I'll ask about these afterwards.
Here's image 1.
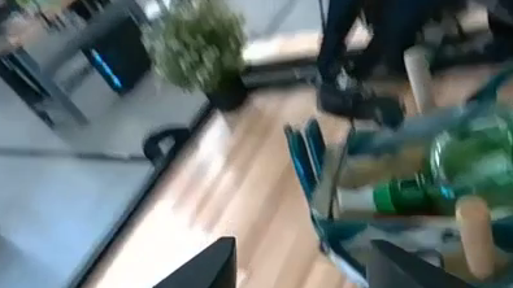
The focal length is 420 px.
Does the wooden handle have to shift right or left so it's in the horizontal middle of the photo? left
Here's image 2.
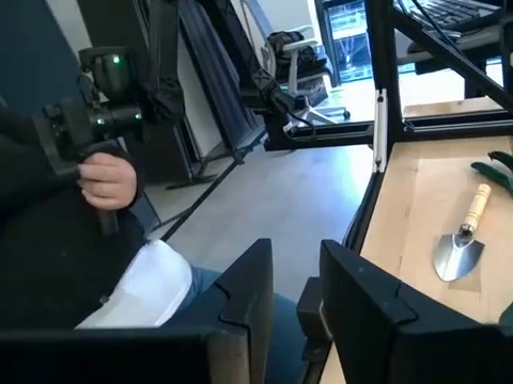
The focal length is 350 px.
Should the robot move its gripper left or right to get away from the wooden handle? left
